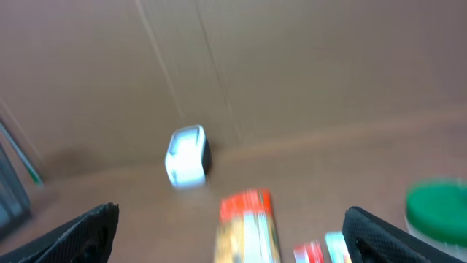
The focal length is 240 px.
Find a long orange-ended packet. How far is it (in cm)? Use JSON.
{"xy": [246, 237], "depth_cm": 30.7}
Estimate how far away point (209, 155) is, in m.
0.602
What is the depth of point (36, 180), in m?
0.902
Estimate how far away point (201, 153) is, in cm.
53.9
